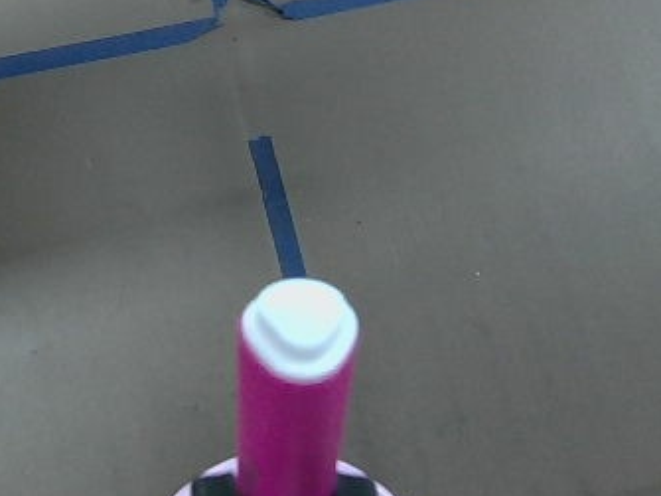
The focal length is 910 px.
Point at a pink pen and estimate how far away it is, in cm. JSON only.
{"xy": [296, 338], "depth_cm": 11.8}
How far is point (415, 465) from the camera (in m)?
0.36
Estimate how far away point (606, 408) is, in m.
0.37
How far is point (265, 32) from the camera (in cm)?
41.3
